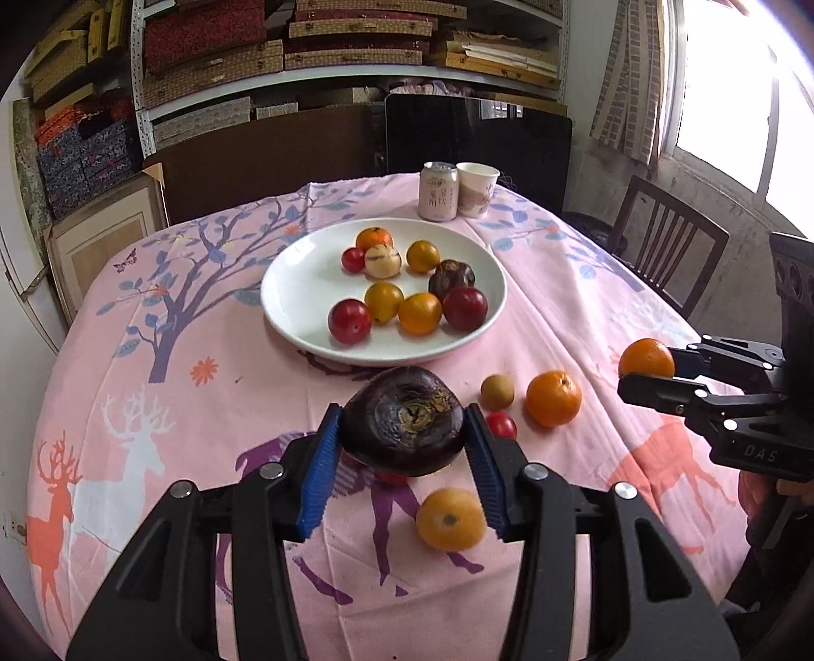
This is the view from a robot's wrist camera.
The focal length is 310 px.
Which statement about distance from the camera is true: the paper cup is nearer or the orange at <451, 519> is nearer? the orange is nearer
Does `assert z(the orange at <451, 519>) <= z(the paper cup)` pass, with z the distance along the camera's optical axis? yes
